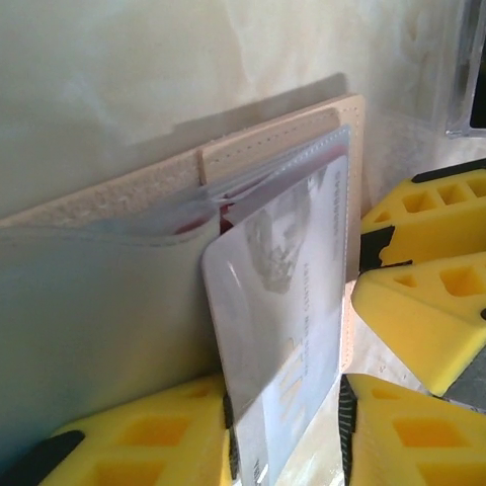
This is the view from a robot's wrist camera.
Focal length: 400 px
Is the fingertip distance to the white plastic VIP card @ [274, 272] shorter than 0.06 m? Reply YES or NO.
YES

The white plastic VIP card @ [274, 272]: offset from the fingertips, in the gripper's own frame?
left by 0.004 m, then up by 0.028 m, then forward by 0.008 m

